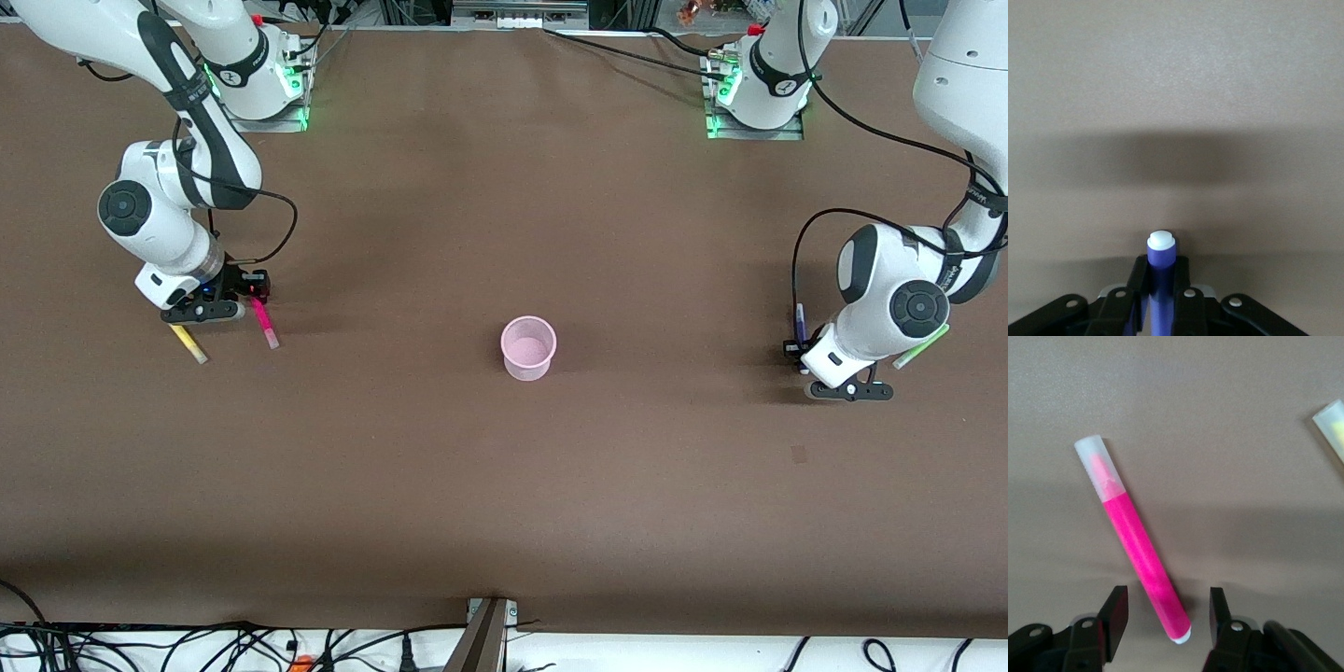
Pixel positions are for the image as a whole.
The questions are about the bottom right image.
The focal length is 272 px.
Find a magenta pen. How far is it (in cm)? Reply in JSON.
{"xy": [1135, 545], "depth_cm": 15.0}
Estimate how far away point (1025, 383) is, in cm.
15.0
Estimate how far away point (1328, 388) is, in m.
0.14
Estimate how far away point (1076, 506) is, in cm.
16.0
